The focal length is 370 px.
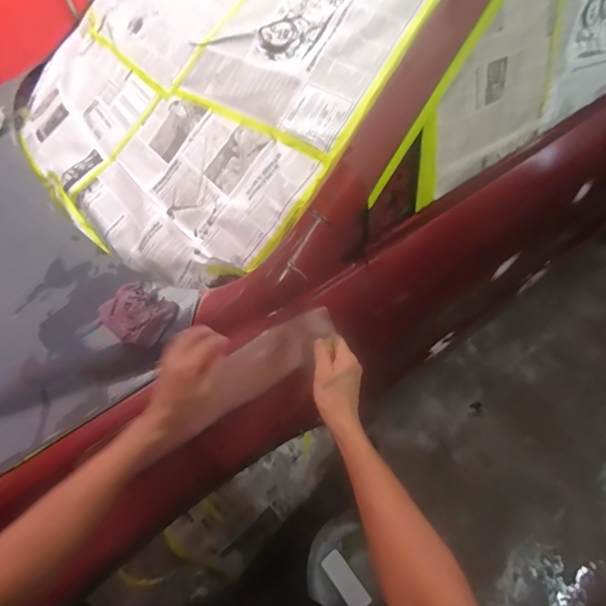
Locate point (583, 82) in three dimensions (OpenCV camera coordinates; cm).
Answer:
(60.8, -47.8, 81.2)

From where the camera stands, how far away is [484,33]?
24.34 inches

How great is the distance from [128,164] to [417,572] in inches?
33.91

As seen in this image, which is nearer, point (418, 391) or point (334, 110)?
point (334, 110)

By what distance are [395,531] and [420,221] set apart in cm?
53.5

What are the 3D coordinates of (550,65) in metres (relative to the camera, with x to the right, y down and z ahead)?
(0.483, -0.465, 0.732)

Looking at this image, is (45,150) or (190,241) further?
(45,150)

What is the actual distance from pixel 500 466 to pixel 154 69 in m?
1.589

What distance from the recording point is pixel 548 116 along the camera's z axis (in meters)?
0.810

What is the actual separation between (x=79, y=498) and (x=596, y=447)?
1766 mm

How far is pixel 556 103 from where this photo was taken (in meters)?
0.801

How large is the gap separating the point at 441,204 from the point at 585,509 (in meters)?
1.372

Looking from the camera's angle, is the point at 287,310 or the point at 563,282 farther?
the point at 563,282

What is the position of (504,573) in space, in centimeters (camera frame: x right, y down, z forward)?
(63.1, 84.7, 117.4)

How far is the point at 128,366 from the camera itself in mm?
609

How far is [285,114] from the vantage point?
2.154 feet

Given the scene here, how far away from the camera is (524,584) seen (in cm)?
114.8

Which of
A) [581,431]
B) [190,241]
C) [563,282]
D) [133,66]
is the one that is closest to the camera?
[190,241]

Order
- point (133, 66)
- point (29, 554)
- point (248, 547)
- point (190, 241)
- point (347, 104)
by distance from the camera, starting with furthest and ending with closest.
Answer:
point (248, 547) > point (133, 66) > point (190, 241) > point (347, 104) > point (29, 554)

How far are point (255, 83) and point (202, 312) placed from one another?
43.3cm

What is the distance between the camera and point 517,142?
0.795 m

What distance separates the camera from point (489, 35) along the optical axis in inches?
24.53

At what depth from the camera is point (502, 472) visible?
4.328 feet
